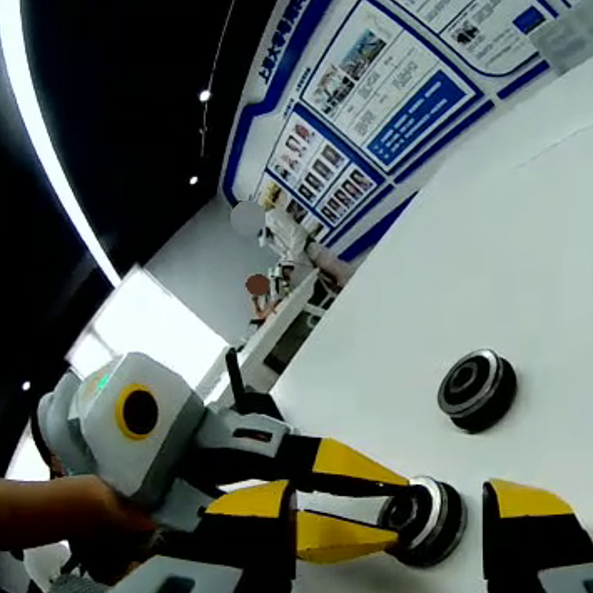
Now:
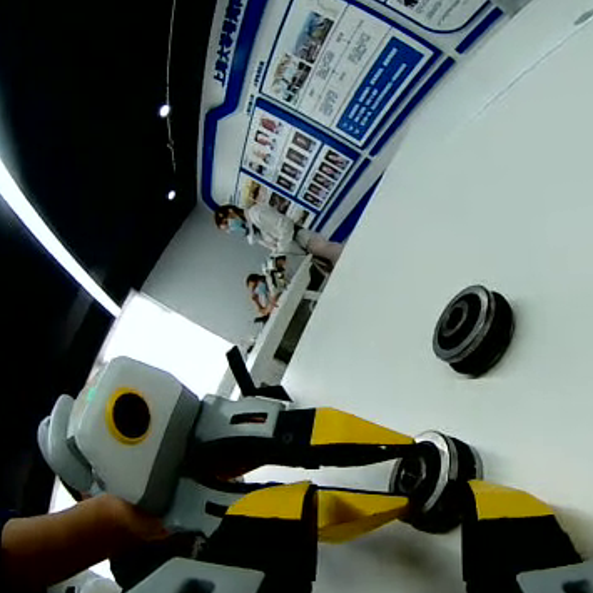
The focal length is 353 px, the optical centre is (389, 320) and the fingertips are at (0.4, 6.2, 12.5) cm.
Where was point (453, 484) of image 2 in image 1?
[441, 526]
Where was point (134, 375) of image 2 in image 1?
[148, 373]
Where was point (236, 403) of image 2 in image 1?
[240, 417]
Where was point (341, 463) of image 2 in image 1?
[336, 492]
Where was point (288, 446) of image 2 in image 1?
[288, 469]
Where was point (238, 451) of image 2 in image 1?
[236, 462]
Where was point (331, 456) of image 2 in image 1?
[328, 484]
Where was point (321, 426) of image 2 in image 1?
[324, 456]
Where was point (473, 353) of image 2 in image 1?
[476, 412]
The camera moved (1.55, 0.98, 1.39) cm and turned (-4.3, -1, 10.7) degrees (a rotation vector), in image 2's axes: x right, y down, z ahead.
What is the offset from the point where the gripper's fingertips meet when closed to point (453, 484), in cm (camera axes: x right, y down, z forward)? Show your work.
Same point in image 1: (441, 526)
Lens distortion: too large to triangulate
Depth ≈ 11.9 cm
Right of the camera ≈ 2.4 cm
Down from the camera ≈ 6.1 cm
From the fingertips = (right, down, depth) - fingertips = (2.4, 6.1, 11.9) - (0.4, 6.2, 12.5) = (2.0, -0.1, -0.6) cm
Between the fingers? yes
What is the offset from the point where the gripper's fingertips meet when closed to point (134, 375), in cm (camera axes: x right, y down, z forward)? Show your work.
Same point in image 1: (148, 373)
Lens distortion: too large to triangulate
Depth ≈ 14.1 cm
Right of the camera ≈ -12.7 cm
Down from the camera ≈ 2.7 cm
From the fingertips = (right, down, depth) - fingertips = (-12.7, 2.7, 14.1) - (0.4, 6.2, 12.5) = (-13.1, -3.5, 1.6) cm
Between the fingers? no
